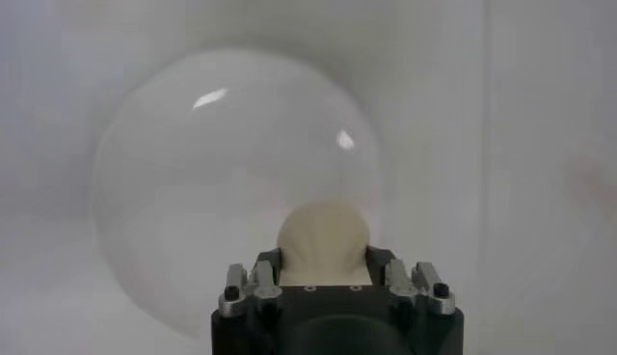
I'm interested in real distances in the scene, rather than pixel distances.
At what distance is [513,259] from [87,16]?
1.982ft

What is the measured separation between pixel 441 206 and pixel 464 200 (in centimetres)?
4.1

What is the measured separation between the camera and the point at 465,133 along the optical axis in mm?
445

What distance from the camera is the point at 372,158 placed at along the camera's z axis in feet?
1.26

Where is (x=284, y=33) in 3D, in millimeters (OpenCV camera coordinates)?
(-30, -172, 364)

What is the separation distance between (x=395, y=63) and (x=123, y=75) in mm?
315

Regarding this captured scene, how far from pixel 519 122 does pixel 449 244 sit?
0.20 m

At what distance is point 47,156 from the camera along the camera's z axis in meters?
0.30

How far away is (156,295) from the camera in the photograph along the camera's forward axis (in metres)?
0.33

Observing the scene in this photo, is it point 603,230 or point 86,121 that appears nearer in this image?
point 86,121

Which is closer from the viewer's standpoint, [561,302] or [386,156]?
[386,156]

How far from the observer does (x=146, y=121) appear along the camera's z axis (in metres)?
0.31

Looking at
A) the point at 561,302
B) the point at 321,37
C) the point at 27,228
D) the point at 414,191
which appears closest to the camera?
the point at 27,228

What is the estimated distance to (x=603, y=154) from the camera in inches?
19.52

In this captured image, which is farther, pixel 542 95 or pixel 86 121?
pixel 542 95

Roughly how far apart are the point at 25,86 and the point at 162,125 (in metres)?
0.12

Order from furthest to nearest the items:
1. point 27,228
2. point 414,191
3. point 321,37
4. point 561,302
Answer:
point 561,302
point 414,191
point 321,37
point 27,228

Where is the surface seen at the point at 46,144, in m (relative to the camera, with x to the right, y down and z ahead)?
(-0.253, -0.038, 0.301)

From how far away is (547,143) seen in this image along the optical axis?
18.36 inches

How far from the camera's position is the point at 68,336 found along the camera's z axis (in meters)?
0.31

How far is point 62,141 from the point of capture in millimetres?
305

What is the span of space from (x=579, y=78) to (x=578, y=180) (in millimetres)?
154

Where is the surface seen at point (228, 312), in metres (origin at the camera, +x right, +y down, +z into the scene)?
(-0.037, 0.058, 0.143)
